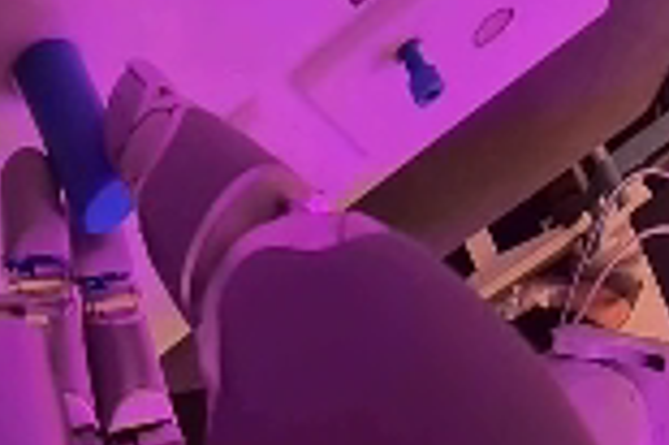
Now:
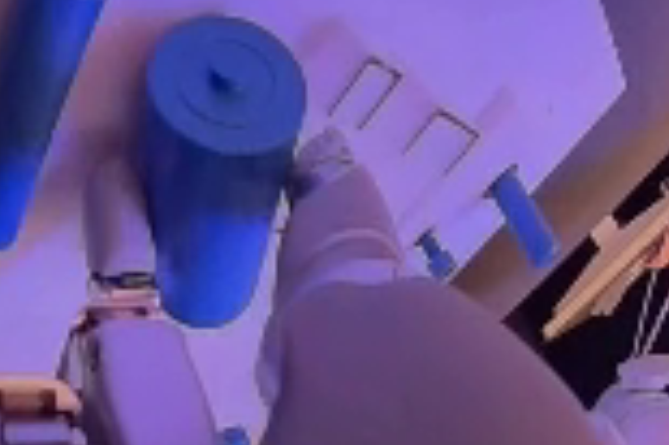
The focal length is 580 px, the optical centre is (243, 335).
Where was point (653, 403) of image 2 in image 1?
[588, 370]
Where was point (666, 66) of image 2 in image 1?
[633, 24]
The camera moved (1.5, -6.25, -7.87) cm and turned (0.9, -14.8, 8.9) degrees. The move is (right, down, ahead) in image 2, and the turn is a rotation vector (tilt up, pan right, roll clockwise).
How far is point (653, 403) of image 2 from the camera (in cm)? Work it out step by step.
Same point in image 1: (588, 370)
Lens distortion: too large to triangulate
Estimated depth ≈ 35.0 cm
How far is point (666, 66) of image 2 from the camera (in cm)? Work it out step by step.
Same point in image 1: (633, 24)
Lens distortion: too large to triangulate
Estimated depth ≈ 33.8 cm
